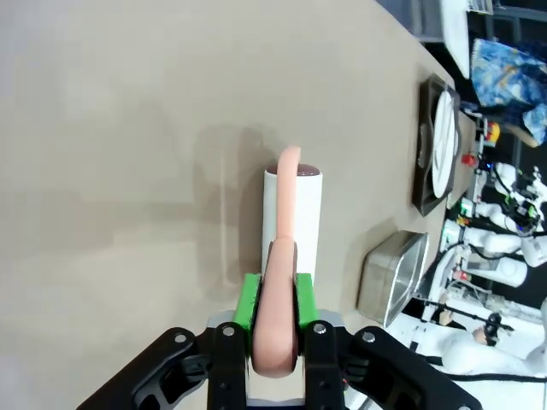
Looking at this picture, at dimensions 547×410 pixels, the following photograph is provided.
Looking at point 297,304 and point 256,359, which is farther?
point 297,304

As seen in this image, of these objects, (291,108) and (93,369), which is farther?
(291,108)

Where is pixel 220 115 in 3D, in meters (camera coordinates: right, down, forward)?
(-0.035, -0.064, 0.202)

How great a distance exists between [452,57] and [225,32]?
1.022 m

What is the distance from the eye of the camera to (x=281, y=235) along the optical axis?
0.188 m

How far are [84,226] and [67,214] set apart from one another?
0.012m

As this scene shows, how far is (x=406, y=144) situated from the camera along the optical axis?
1.625 ft

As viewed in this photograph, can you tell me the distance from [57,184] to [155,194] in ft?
0.200

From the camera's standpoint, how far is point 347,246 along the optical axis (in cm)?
39.0

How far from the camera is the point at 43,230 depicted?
0.130 metres

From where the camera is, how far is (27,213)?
12.2 centimetres

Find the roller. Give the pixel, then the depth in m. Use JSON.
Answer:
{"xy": [292, 213], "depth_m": 0.192}

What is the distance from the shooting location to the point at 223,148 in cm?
21.0

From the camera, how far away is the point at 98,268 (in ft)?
0.521

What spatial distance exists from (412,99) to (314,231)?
39.2 centimetres

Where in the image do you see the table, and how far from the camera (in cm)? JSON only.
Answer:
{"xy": [111, 129], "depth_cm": 14.9}

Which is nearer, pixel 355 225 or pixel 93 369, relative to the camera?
pixel 93 369

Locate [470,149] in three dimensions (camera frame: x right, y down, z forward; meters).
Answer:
(1.616, -0.486, 2.143)

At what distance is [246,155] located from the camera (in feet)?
0.749
